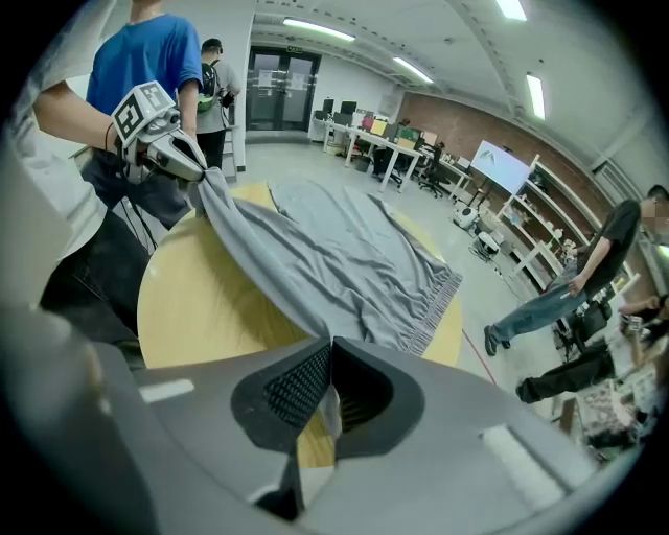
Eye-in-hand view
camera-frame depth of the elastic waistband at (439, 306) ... 22 cm
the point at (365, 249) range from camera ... 29 cm
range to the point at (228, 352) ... 15 cm
